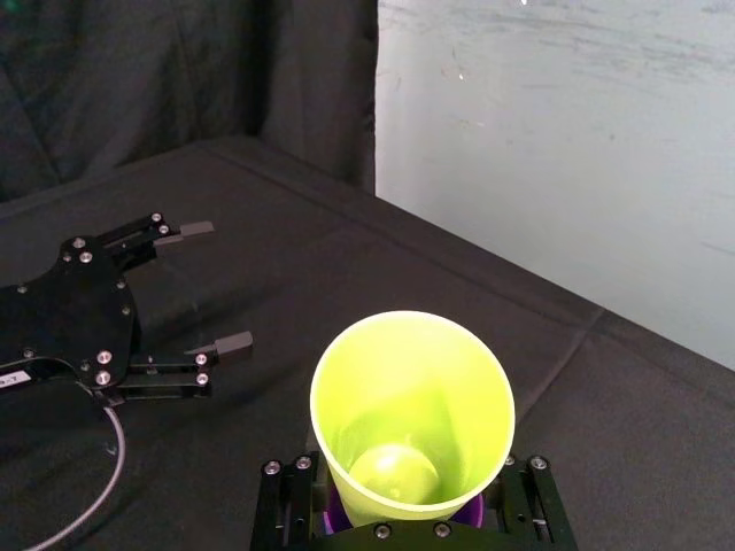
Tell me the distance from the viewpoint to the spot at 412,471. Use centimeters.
That's 18.4 centimeters.

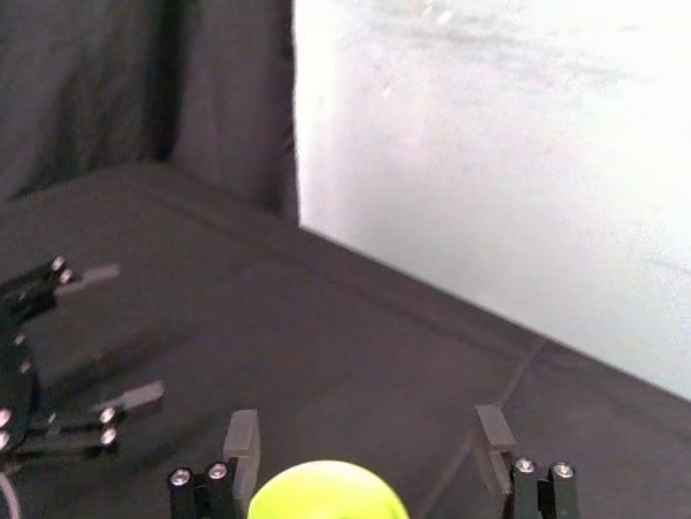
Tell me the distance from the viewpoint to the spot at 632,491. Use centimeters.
That's 32.6 centimeters.

